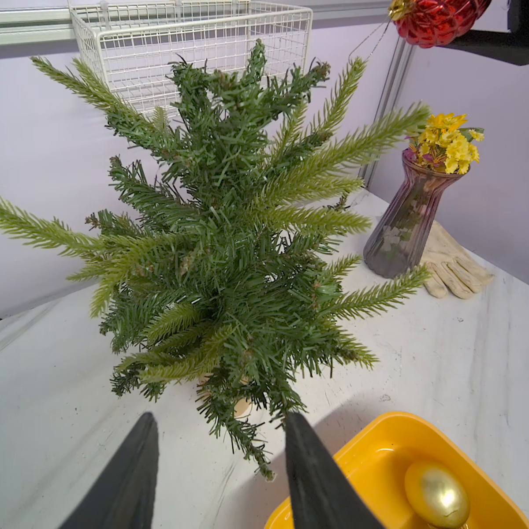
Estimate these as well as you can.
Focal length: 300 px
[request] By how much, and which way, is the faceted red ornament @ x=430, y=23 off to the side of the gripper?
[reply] The side offset from the fingertips to the faceted red ornament @ x=430, y=23 works out to 0.132 meters to the right.
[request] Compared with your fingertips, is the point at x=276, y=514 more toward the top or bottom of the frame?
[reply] The point at x=276, y=514 is closer to the bottom edge than the fingertips.
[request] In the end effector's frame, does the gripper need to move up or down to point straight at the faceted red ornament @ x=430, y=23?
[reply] In the gripper frame, the vertical direction toward the faceted red ornament @ x=430, y=23 is up.
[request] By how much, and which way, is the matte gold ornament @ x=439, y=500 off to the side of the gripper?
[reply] The side offset from the fingertips to the matte gold ornament @ x=439, y=500 works out to 0.218 meters to the right.
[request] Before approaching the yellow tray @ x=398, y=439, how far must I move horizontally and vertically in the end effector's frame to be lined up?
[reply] The in-plane displacement from the gripper axis to the yellow tray @ x=398, y=439 amounts to 0.211 meters to the right and 0.260 meters down.
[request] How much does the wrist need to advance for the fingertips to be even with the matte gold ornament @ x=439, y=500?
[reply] Along where the gripper points, the separation between its tips and the matte gold ornament @ x=439, y=500 is 0.104 meters.
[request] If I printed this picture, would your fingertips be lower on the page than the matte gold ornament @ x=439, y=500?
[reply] No.
